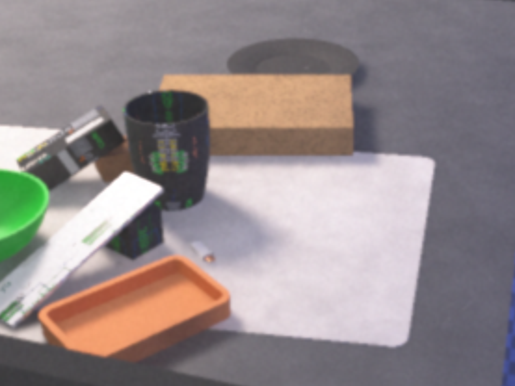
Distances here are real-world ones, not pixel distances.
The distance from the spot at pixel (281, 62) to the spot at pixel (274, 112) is 239 millimetres.
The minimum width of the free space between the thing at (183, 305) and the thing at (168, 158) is 109 millimetres.
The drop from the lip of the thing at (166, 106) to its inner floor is 103 millimetres.
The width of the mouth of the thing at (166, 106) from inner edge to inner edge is 82 millimetres.
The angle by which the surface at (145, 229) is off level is 89°.
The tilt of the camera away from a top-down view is 60°.
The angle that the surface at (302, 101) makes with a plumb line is 90°.
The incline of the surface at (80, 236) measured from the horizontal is 17°.
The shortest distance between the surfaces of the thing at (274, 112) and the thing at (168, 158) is 53 millimetres.
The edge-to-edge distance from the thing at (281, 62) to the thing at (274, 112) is 10 millimetres.
